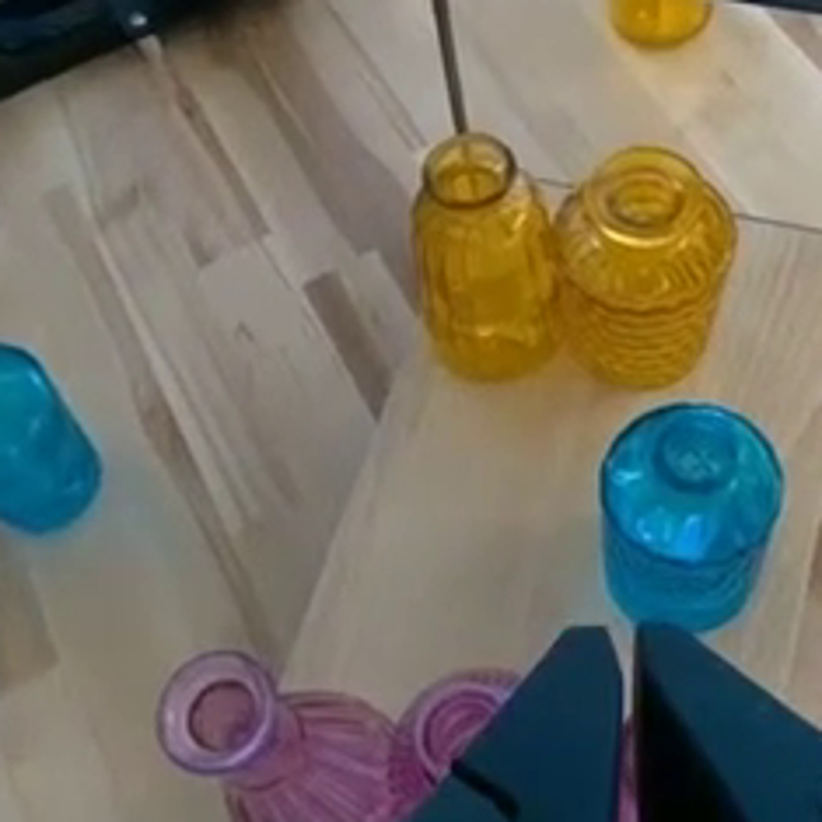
Query: Does the yellow vase located at [480, 215] come in narrower than 84 millimeters?
Result: yep
Query: If the robot picked up the amber vase located at [645, 218], which horizontal direction would it need to carry it to reach the yellow vase located at [480, 215]?
Result: left
Query: Does the amber vase located at [645, 218] span less than 90 millimeters in width?
Result: yep
